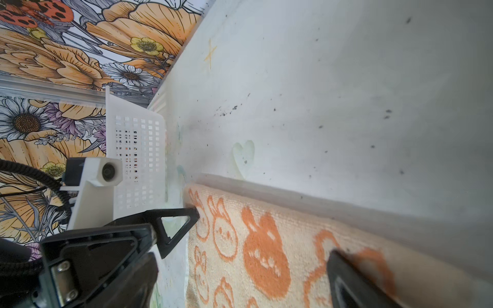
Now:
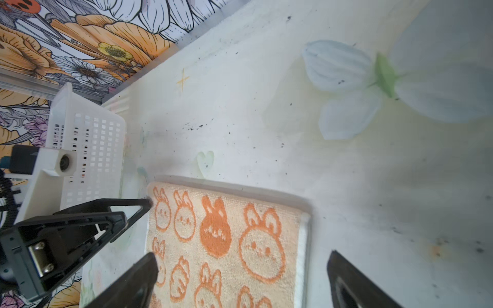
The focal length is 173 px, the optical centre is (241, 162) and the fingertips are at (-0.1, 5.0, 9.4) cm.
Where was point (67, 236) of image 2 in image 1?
[103, 254]
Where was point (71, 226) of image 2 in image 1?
[98, 242]
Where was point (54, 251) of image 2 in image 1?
[79, 274]
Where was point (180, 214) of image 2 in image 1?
[219, 225]
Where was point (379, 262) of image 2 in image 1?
out of view
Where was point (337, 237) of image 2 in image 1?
out of view
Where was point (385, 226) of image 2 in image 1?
out of view
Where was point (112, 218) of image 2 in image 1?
[138, 232]
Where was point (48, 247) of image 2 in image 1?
[73, 268]
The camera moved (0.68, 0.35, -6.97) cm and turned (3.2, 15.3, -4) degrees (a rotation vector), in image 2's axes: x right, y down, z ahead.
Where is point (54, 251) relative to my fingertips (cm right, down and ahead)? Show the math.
Match in image 1: (79, 274)
Lens distortion: small
With the camera's turn undone = (79, 274) rotated by (-3.2, -15.3, 4) degrees = (-68, 320)
Parallax in x = -68 - 54 = -122 px
Pixels from centre = -68 - 241 = -309 px
Depth = (focal length × move right - pixels from centre × move ahead) / parallax = (173 × 0.68 - (-309) × (-6.97)) / (-122) = (117.64 - 2153.73) / (-122) = -2036.09 / (-122) = 16.7 cm
Right of the camera ≈ -18.2 cm
Down from the camera ≈ 7.9 cm
From the fingertips = (right, down, depth) - fingertips = (-18.2, 7.9, 16.7) - (-0.1, 5.0, 9.4) = (-18.1, 2.9, 7.3) cm
Would closing now pinch that exact spot? no
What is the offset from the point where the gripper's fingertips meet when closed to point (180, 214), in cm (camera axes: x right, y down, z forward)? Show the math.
Match in image 1: (219, 225)
Lens distortion: small
With the camera's turn undone = (219, 225) rotated by (-3.2, -15.3, 4) degrees = (163, 238)
Parallax in y = 238 - 214 = 24 px
Pixels from centre = 238 - 162 = 76 px
Depth = (focal length × move down - pixels from centre × move ahead) / parallax = (173 × 0.35 - 76 × (-6.97)) / 24 = (60.55 - (-529.72)) / 24 = 590.27 / 24 = 24.6 cm
Right of the camera ≈ -8.7 cm
Down from the camera ≈ 6.8 cm
From the fingertips = (right, down, depth) - fingertips = (-8.7, 6.8, 24.6) - (-0.1, 5.0, 9.4) = (-8.6, 1.8, 15.2) cm
Would closing now pinch that exact spot? no
